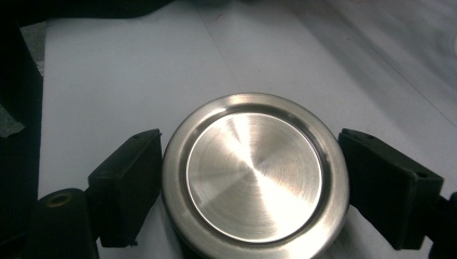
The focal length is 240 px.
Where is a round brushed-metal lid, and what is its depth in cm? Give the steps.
Location: (255, 190)
Edge pixels: (163, 175), (346, 175)
Apparent span = 346 - 163 = 183 px
Physical span ≈ 6.0 cm
Distance from the camera = focal length × physical span / apparent span = 240 × 6.0 / 183 = 7.9 cm
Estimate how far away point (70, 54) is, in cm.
14.9
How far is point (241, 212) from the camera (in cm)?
7.2
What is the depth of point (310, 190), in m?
0.07
